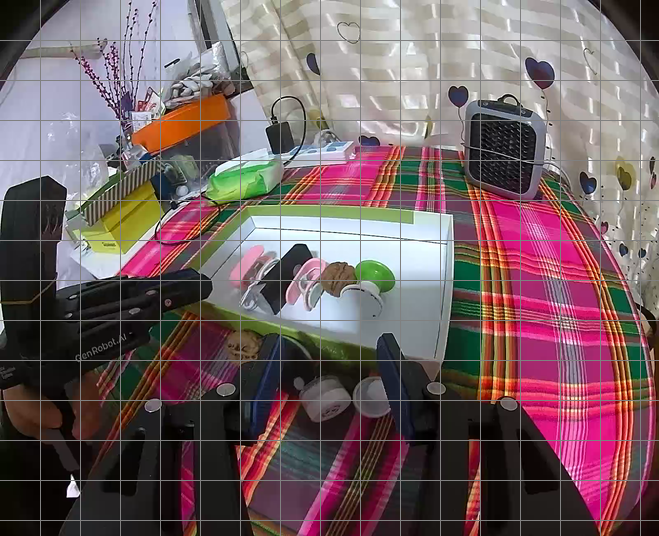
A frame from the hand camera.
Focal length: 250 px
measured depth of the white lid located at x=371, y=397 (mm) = 137
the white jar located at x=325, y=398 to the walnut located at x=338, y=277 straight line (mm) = 98
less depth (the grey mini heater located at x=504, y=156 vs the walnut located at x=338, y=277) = walnut
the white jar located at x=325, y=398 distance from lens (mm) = 131
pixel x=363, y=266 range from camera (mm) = 194
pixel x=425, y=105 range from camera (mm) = 388
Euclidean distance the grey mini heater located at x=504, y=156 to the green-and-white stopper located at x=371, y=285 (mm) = 267
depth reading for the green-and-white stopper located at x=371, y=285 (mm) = 180
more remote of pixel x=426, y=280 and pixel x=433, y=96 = pixel x=433, y=96
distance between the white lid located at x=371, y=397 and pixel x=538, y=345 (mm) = 137
